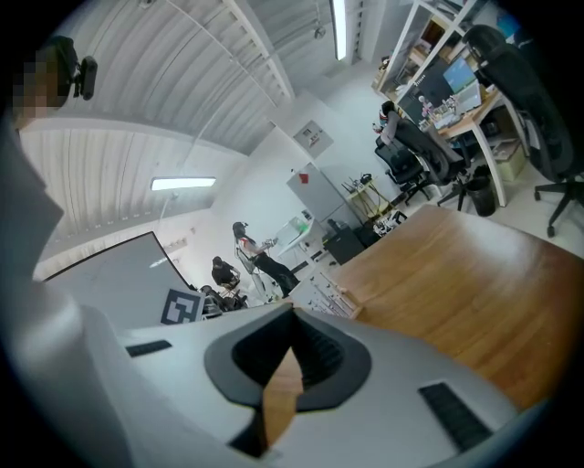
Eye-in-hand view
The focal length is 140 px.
I'm trying to figure out if the spot at pixel x=207, y=186 or the spot at pixel x=353, y=138 is closer to the camera. Which?
spot at pixel x=353, y=138
Find the depth of the spot at pixel x=334, y=264. (Unit: centimeters)
223
Give me the depth of the spot at pixel x=339, y=210. (Unit: centimeters)
209
Can you tell how much farther the camera is from the spot at pixel x=262, y=186 than from the spot at pixel x=213, y=132? (Unit: centimeters)
105
Give the 3D distance separating the spot at pixel x=207, y=186 and the spot at pixel x=353, y=138. (Unit: centimeters)
324
